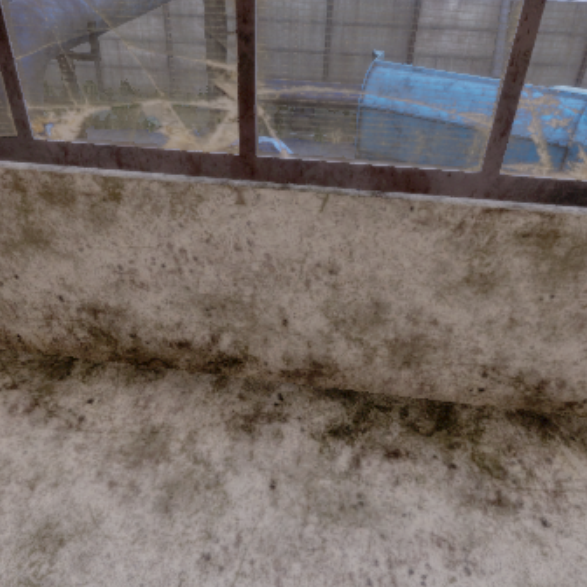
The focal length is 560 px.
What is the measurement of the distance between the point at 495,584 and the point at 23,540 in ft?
4.44

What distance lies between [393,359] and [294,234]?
0.61 m

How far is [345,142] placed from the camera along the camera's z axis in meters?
18.2

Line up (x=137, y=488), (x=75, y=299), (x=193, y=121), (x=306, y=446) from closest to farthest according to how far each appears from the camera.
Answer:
(x=137, y=488) → (x=306, y=446) → (x=75, y=299) → (x=193, y=121)

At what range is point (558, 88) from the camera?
1333cm

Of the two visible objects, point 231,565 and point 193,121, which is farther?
point 193,121

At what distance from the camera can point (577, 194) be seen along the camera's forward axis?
1.66 metres

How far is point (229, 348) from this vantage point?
6.94 feet

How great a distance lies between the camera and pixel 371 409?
208 centimetres

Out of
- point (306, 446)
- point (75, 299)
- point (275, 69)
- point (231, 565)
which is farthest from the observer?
point (275, 69)

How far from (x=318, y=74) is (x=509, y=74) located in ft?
67.6

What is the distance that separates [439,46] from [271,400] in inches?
806

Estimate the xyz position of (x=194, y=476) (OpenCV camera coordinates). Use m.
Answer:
(-0.33, 0.60, 1.79)

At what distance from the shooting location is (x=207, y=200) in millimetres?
1781

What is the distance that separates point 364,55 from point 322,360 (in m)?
20.2

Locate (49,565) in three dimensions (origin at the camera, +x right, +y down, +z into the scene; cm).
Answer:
(-69, 77, 152)

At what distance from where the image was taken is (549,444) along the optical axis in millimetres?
1975

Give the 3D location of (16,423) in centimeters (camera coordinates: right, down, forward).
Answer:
(-99, 47, 194)

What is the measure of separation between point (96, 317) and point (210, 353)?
45 cm

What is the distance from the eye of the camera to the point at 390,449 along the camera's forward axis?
1.92 m

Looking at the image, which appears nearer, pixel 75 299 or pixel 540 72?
pixel 75 299

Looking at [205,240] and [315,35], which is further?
[315,35]

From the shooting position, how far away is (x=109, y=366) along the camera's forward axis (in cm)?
221
